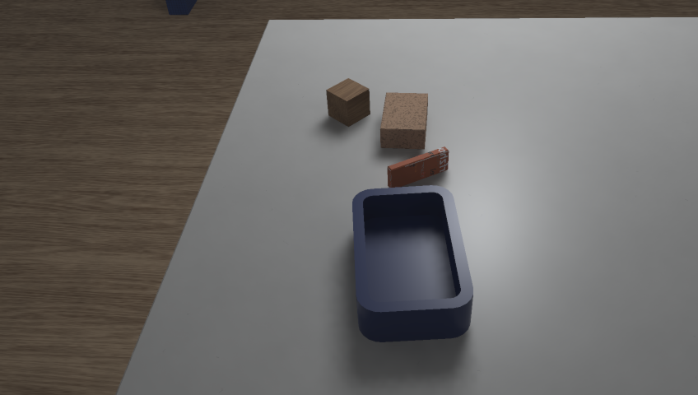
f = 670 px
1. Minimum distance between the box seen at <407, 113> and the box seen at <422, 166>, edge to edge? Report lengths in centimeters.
3
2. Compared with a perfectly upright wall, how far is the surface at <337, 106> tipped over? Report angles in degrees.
0
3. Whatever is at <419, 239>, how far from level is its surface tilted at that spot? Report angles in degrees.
0
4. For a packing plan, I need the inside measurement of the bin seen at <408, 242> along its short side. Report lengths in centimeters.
7
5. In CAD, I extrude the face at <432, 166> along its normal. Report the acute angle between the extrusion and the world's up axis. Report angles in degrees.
90
